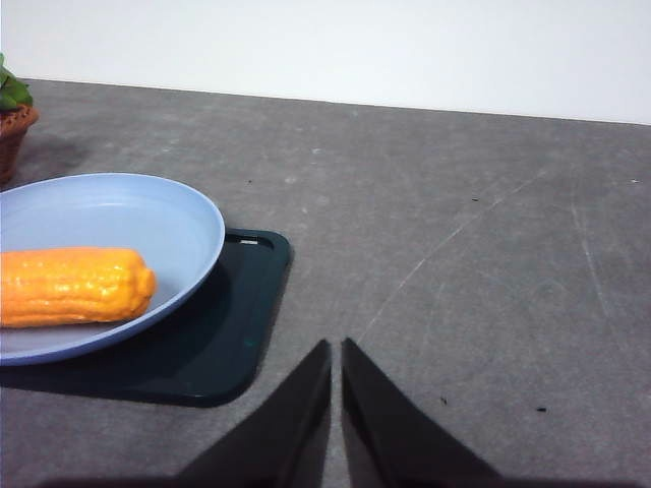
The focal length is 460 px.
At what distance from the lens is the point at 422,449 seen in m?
0.071

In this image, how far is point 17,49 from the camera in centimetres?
67.7

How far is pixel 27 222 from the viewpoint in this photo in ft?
1.164

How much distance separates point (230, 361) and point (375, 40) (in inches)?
20.49

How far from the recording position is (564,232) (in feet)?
1.328

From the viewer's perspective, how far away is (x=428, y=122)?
2.084ft

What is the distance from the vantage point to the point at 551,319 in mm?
310

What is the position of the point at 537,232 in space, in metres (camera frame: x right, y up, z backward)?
(0.178, 0.009, -0.403)

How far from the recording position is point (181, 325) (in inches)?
11.23

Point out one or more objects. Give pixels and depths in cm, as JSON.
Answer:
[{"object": "plate", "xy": [188, 239], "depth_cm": 34.7}]

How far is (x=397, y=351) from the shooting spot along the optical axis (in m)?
0.280

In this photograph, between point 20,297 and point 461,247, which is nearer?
point 20,297

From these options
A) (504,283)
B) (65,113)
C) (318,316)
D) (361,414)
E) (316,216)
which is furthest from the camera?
(65,113)

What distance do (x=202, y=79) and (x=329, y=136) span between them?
242 mm

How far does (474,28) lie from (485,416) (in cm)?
54.0

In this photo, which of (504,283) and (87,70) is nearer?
(504,283)

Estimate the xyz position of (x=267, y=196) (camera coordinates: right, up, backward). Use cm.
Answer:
(-6.3, 4.4, -43.4)

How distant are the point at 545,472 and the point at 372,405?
0.596 feet
